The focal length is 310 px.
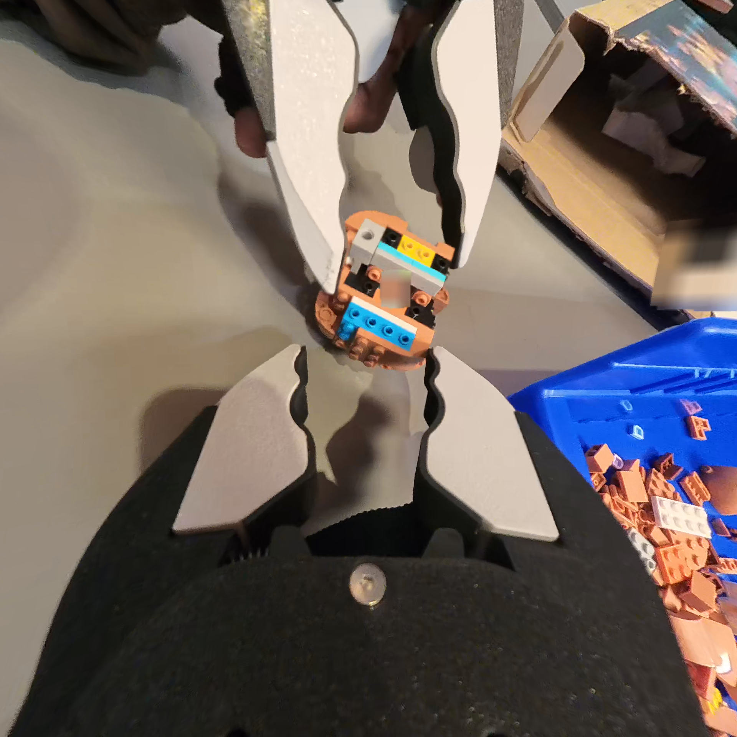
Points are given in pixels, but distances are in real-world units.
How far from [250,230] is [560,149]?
1.051 ft

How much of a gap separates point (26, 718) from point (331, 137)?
0.473 feet

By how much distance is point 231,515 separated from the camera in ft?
0.206

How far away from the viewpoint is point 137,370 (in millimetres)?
136

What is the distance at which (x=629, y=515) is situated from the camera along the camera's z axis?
0.172m

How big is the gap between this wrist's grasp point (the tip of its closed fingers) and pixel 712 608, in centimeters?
21.1

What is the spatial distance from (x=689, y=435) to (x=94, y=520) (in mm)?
347

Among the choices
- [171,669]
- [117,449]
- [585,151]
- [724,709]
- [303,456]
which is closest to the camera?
[171,669]

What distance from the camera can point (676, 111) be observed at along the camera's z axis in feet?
1.139

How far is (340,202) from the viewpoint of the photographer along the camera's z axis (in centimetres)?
11.6

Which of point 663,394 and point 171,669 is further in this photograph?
point 663,394

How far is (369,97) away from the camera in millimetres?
144

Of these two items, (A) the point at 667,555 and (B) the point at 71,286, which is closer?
(B) the point at 71,286

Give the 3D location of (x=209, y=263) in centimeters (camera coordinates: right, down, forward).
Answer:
(-8.4, -5.5, 16.3)

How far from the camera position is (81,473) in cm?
11.8

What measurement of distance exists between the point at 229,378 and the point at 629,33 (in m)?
0.394

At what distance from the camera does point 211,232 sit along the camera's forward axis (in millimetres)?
170

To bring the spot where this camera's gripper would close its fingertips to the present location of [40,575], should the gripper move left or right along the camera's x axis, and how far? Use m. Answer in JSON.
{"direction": "left", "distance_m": 0.112}

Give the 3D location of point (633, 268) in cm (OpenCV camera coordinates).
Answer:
(23.0, -8.7, 26.8)

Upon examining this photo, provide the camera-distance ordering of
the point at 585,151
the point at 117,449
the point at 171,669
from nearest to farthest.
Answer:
the point at 171,669 < the point at 117,449 < the point at 585,151

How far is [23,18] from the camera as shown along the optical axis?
181mm

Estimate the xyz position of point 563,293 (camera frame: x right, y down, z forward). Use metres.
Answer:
(0.151, -0.058, 0.239)

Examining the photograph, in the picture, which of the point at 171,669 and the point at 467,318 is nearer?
the point at 171,669

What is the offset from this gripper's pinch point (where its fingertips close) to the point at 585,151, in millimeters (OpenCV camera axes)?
(227, -218, 178)

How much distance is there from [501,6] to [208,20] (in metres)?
0.138

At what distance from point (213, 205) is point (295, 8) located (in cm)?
10.9

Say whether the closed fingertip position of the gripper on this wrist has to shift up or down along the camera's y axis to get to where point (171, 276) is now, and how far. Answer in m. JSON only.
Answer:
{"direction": "up", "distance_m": 0.038}
